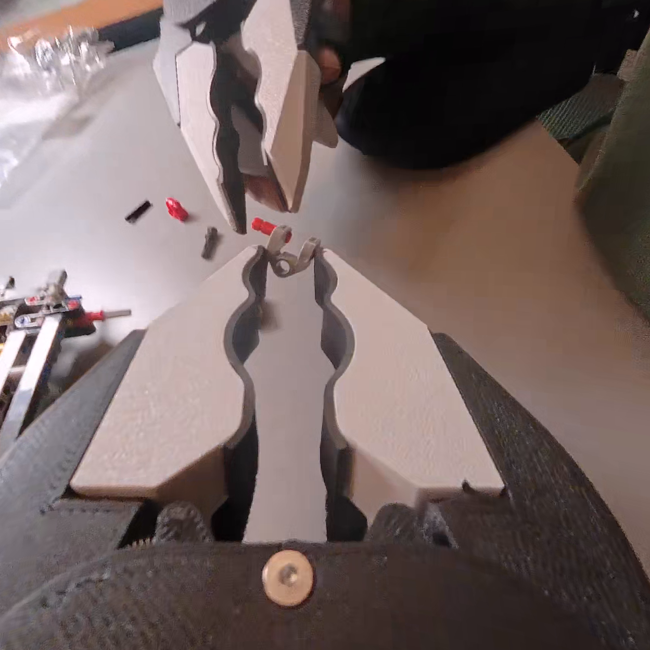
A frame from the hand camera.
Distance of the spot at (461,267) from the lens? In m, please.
Roughly 0.229 metres from the viewpoint.
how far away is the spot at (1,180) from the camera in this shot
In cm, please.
36.4 centimetres or so.
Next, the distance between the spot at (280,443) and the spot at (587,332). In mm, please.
It comes to 146 millimetres.
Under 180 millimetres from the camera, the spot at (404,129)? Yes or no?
No
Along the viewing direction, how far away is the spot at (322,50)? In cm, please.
About 18.7 centimetres.
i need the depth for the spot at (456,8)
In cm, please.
Around 27.0 centimetres.
